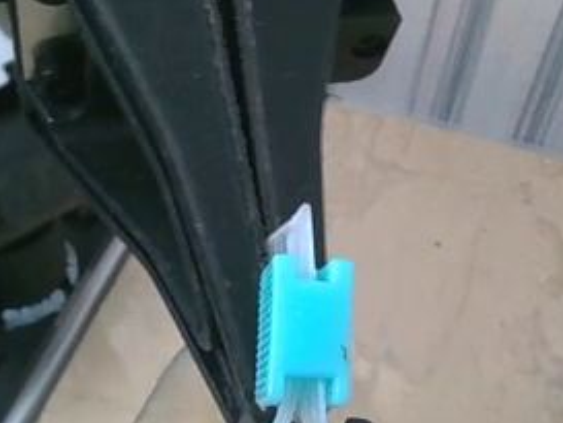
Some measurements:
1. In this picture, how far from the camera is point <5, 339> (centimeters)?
Close to 46.2 cm.
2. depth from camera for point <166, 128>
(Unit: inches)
I'd estimate 3.6 in.
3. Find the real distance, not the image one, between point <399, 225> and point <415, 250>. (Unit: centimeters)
Roughly 2.3 cm in a straight line.
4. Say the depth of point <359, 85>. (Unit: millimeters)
It's 711 mm away.
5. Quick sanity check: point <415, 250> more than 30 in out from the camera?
no
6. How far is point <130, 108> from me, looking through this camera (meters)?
Roughly 0.096 m from the viewpoint.
